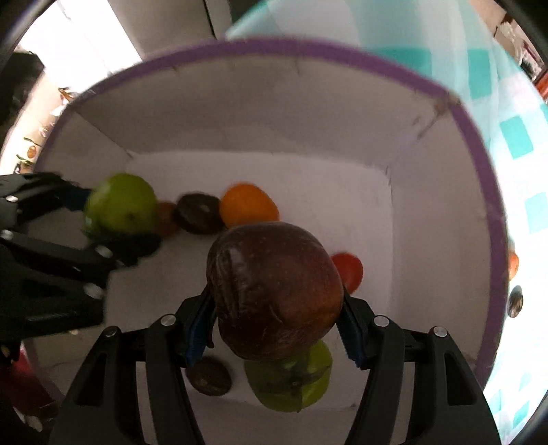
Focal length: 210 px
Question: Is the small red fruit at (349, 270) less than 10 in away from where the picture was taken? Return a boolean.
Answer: True

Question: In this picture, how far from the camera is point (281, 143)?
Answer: About 17.9 cm from the camera.

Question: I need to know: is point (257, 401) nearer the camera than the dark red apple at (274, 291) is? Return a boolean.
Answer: False

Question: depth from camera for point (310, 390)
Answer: Point (310, 390) sits about 9.9 cm away.

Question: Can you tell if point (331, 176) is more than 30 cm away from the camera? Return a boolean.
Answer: False

